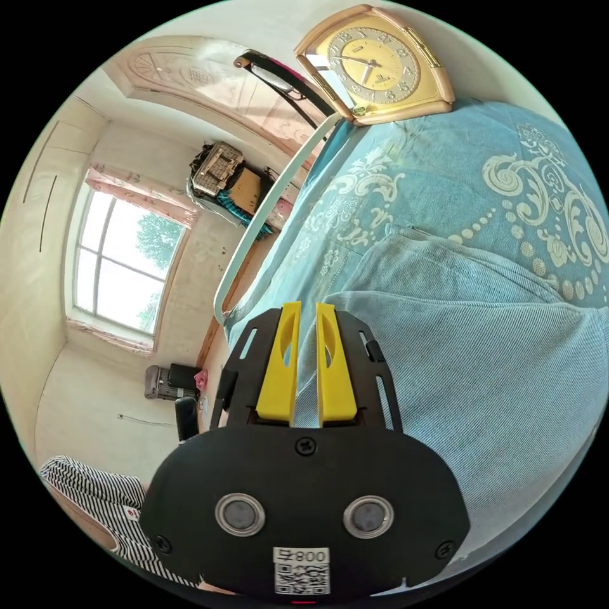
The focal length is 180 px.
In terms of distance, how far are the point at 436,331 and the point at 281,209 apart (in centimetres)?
188.6

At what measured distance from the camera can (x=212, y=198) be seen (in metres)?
1.505

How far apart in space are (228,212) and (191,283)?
1.314m

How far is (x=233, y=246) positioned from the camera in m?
2.375

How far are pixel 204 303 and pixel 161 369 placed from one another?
176.6 cm

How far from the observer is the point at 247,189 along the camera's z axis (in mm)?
1540

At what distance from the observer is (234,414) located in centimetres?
5.8

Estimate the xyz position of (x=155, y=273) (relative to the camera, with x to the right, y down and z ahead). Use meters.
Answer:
(-2.322, -0.598, 2.213)

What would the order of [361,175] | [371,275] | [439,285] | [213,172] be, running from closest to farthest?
[439,285]
[371,275]
[361,175]
[213,172]

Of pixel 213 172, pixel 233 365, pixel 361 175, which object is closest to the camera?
pixel 233 365

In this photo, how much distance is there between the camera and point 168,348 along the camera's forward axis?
2.720m

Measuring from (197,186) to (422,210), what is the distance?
186.7cm

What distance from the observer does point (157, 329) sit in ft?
8.148

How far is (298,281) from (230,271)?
295 mm

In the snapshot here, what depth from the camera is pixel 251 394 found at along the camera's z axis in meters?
0.065

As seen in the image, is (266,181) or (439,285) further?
(266,181)

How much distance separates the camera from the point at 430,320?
0.132 m

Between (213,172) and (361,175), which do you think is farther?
(213,172)

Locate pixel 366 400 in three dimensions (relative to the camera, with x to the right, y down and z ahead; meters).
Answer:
(0.026, 0.035, 0.063)

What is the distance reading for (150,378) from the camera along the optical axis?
8.015 feet

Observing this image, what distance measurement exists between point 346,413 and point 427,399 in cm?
10.4

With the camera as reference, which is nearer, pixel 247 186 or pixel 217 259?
pixel 247 186

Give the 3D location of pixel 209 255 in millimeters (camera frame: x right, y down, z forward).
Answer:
(-1352, -803, 2300)
